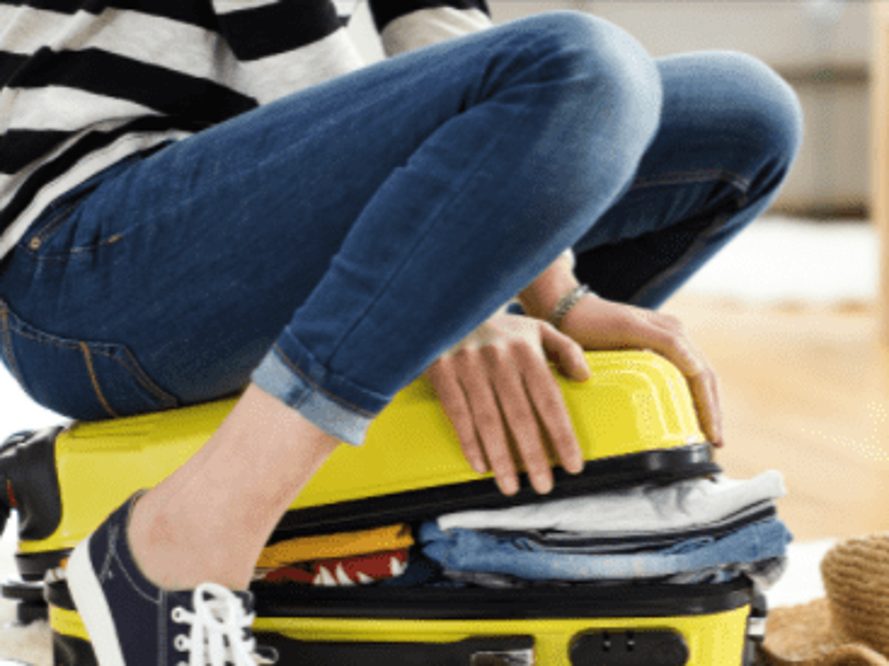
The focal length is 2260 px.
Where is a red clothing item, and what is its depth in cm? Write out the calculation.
Pixel: (342, 570)
Edge pixels: (255, 577), (408, 563)
Apparent span = sqrt((408 - 255)**2 + (577 - 563)**2) = 154 px
True span ~ 11.0 cm
Depth = focal length * true span / apparent span = 2260 * 11.0 / 154 = 161.4 cm
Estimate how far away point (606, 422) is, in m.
1.600
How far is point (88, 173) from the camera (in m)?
1.605
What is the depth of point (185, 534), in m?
1.501
